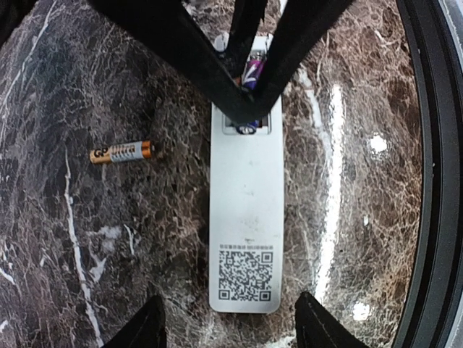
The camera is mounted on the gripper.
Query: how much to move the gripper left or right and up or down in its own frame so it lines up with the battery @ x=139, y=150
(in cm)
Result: Shift 5.2 cm left and 4.5 cm up.
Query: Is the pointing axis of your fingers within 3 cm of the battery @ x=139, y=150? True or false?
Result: false
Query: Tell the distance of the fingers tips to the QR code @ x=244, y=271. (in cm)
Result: 2.1 cm.
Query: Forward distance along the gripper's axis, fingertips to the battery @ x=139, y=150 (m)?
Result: 0.066 m in the pointing direction.
